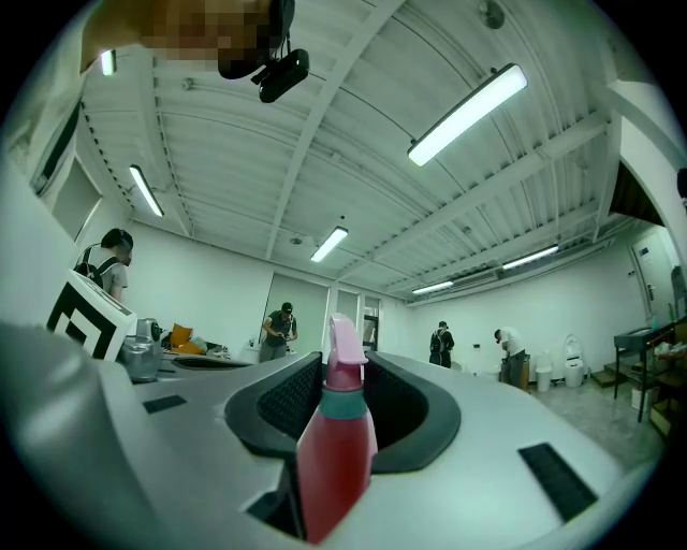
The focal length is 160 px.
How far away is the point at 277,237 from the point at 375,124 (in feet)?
8.511

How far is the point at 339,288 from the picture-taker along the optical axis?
14.825ft

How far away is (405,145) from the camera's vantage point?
50.94 inches

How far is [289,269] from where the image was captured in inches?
155.96

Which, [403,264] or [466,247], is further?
[403,264]

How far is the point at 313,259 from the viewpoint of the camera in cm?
305.6

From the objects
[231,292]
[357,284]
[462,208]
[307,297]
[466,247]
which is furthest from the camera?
[357,284]

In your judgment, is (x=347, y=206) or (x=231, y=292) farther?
(x=231, y=292)

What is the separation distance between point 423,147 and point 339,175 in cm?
98.0

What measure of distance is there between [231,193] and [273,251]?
176.4 cm

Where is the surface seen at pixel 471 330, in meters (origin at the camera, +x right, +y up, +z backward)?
(3.464, -1.530, -3.526)

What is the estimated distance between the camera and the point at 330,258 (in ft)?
12.307

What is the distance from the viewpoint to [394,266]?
12.467ft

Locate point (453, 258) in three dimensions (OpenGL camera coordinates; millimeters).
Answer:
(2427, 328, -3126)

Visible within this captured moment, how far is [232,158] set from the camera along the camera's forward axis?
1479 mm

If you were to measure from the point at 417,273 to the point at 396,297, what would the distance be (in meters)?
1.427

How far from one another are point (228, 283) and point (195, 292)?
750 millimetres

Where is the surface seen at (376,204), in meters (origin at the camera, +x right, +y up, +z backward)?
(0.461, 0.943, -2.093)

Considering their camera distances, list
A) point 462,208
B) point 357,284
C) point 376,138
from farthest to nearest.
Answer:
point 357,284
point 462,208
point 376,138

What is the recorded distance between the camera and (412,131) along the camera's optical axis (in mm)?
1146

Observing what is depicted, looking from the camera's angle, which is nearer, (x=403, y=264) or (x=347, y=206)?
(x=347, y=206)

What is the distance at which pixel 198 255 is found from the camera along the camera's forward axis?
2935 mm

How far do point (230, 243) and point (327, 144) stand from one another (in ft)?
10.014
